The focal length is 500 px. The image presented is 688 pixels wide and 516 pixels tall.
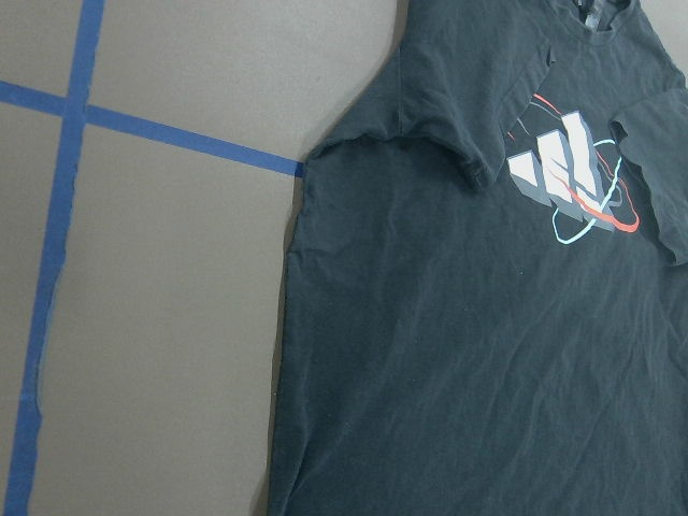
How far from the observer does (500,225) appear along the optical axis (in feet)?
1.340

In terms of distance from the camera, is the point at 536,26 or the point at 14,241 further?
the point at 536,26

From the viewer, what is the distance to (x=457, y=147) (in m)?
0.359

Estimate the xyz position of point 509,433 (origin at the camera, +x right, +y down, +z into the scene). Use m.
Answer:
(0.127, 0.134, 0.387)

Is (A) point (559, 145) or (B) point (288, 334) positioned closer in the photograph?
(B) point (288, 334)

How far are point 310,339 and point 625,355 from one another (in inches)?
14.00

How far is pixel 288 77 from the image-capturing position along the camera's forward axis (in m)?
0.315

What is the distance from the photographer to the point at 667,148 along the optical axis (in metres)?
0.585

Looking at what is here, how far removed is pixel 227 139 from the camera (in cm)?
28.7

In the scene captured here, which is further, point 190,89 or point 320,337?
point 320,337

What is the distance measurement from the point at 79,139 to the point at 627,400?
1.668ft

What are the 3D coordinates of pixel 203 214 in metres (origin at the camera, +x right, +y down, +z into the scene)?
(-0.077, -0.026, 0.274)

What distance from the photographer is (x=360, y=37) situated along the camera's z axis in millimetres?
353

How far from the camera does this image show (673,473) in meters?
0.515

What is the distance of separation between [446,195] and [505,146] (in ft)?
0.301

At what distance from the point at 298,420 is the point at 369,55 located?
0.252m

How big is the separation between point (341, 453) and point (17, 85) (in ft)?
0.849

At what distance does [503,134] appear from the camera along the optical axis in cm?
42.1

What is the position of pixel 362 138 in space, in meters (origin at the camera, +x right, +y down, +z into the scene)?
(0.012, -0.083, 0.339)

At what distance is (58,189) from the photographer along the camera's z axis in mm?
236

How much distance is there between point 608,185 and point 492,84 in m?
0.190

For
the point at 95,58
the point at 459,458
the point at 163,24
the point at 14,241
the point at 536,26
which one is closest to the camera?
the point at 14,241

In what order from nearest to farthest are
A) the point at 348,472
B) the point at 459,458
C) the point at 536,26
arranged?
the point at 348,472, the point at 459,458, the point at 536,26
